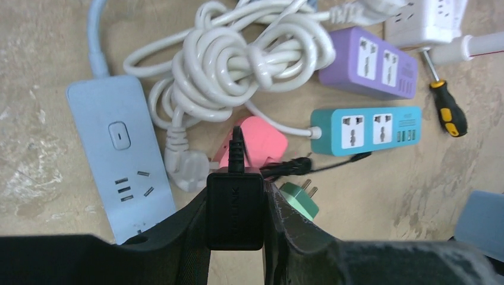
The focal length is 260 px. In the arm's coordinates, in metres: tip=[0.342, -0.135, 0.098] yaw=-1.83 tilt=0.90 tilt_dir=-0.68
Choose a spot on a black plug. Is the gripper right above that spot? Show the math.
Black plug: pixel (235, 184)
Spot straight below the gripper: (242, 186)
Offset right in the image ~ -0.014 m
Offset up in the image ~ 0.006 m
Image right, in the arm's axes = (cos(yaw), sin(yaw)) = (cos(-1.83), sin(-1.83)) = (-0.256, -0.967)
Image up, in the arm's axes = (-sin(yaw), cos(yaw)) = (0.967, -0.256)
Move = offset right * image right + offset up * image up = -0.014 * (-0.256, -0.967) + 0.006 * (0.967, -0.256) = (0.009, 0.012) m
Target = tip + move = (0.342, -0.135) + (0.009, 0.012) = (0.351, -0.123) m
Length of the move = sqrt(0.009**2 + 0.012**2) = 0.015 m
Lined up (within 0.02 m)? 0.015 < 0.02, so yes
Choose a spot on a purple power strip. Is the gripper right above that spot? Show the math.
Purple power strip: pixel (373, 70)
Spot straight below the gripper: (242, 186)
Offset right in the image ~ 0.153 m
Offset up in the image ~ 0.090 m
Image right, in the arm's axes = (cos(yaw), sin(yaw)) = (cos(-1.83), sin(-1.83)) = (-0.256, -0.967)
Image up, in the arm's axes = (-sin(yaw), cos(yaw)) = (0.967, -0.256)
Move = offset right * image right + offset up * image up = 0.153 * (-0.256, -0.967) + 0.090 * (0.967, -0.256) = (0.048, -0.171) m
Target = tip + move = (0.342, -0.135) + (0.048, -0.171) = (0.390, -0.306) m
Length of the move = sqrt(0.048**2 + (-0.171)**2) = 0.178 m
Lined up (within 0.02 m)? 0.178 >= 0.02, so no
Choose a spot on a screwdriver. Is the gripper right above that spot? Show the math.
Screwdriver: pixel (450, 114)
Spot straight below the gripper: (242, 186)
Offset right in the image ~ 0.378 m
Offset up in the image ~ 0.060 m
Image right, in the arm's axes = (cos(yaw), sin(yaw)) = (cos(-1.83), sin(-1.83)) = (-0.256, -0.967)
Image up, in the arm's axes = (-sin(yaw), cos(yaw)) = (0.967, -0.256)
Move = offset right * image right + offset up * image up = 0.378 * (-0.256, -0.967) + 0.060 * (0.967, -0.256) = (-0.039, -0.381) m
Target = tip + move = (0.342, -0.135) + (-0.039, -0.381) = (0.303, -0.516) m
Length of the move = sqrt((-0.039)**2 + (-0.381)**2) = 0.383 m
Lined up (within 0.02 m)? 0.383 >= 0.02, so no
